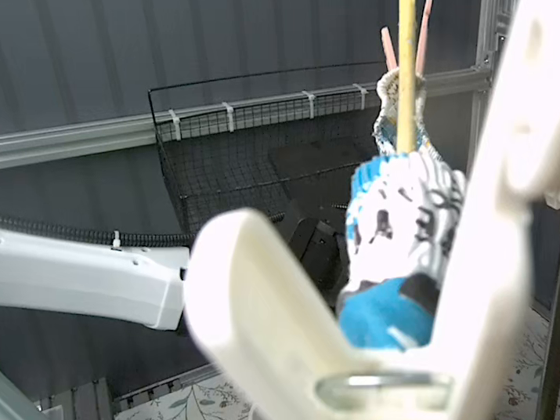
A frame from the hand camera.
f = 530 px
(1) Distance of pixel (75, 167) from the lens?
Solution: 78.4 cm
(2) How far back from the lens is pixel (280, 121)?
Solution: 83.0 cm
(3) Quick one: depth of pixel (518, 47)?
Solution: 5.7 cm
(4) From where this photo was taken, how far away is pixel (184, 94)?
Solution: 78.0 cm
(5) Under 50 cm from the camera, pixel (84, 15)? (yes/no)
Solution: no
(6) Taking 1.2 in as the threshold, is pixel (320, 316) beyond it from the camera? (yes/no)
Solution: yes
